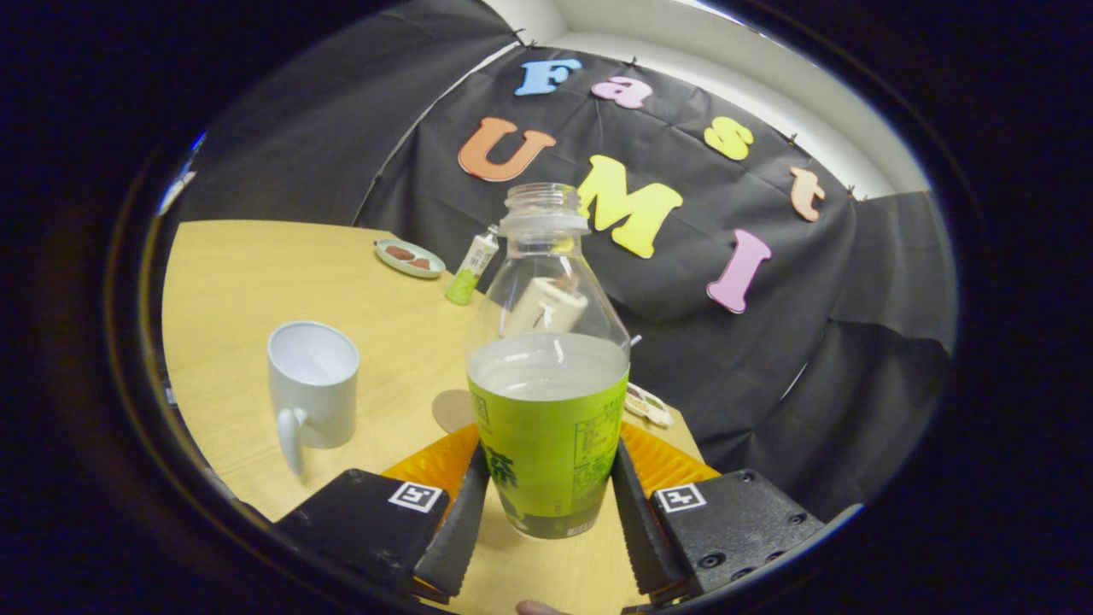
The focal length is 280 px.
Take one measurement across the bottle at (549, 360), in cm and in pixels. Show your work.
Physical size ≈ 5.9 cm
Edge pixels: (467, 357), (629, 363)
Size in the image = √((629 - 467)² + (363 - 357)²) = 162 px
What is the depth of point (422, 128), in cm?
77.5
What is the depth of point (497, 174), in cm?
80.8
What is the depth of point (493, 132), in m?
0.787
